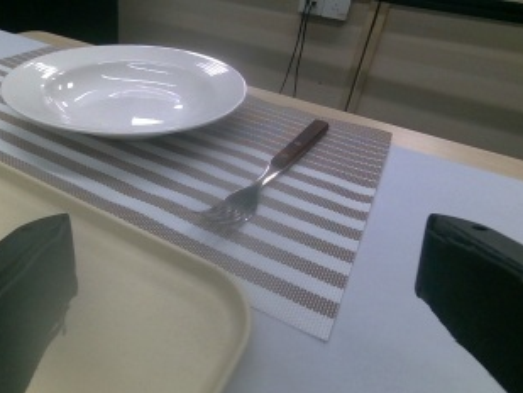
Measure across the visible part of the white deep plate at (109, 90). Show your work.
Actual span ≈ 20.0 cm
Edge pixels: (2, 92), (244, 92)
Span in pixels = 244 - 2 = 242 px
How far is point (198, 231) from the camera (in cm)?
23.0
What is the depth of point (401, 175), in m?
0.305
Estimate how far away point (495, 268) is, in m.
0.067
